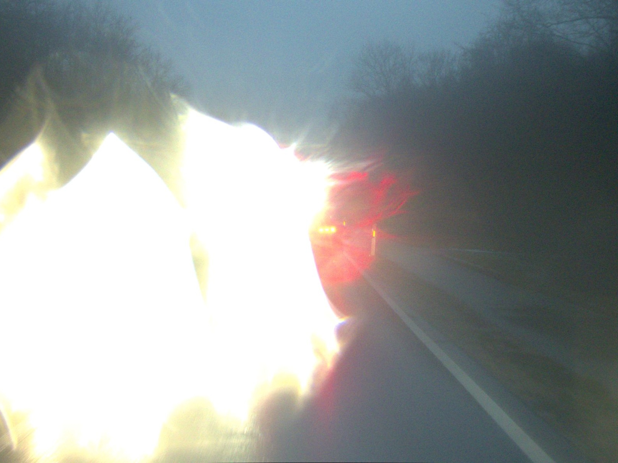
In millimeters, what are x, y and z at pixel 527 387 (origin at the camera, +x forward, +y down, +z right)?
(11787, 1382, 1946)

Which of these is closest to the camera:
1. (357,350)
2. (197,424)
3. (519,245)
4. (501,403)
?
(197,424)

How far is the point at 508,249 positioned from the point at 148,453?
167 feet

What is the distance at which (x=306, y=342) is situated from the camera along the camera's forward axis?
932 inches

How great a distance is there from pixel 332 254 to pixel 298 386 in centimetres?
241

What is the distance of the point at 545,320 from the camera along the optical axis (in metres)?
8.86

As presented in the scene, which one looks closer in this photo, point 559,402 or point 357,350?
point 559,402

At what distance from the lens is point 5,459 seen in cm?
810

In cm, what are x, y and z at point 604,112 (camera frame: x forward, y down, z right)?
(4668, -420, 1043)

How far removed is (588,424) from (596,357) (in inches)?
38.1

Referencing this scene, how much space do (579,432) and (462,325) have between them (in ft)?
30.1

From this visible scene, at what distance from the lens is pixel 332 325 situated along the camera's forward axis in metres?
23.8

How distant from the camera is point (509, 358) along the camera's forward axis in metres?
14.3

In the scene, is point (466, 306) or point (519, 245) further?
point (519, 245)

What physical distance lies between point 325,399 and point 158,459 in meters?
15.6

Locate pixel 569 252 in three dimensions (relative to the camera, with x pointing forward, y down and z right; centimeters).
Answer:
(892, 14, 176)

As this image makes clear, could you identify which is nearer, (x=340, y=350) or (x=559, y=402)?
(x=559, y=402)

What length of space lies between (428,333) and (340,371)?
7633 millimetres

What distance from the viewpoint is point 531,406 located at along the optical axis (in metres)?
11.0

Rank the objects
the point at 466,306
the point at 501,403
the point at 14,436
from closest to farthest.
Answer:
the point at 14,436 < the point at 501,403 < the point at 466,306

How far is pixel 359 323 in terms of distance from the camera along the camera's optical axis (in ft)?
78.4

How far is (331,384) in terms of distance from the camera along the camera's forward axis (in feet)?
77.4

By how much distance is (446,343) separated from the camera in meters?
15.2
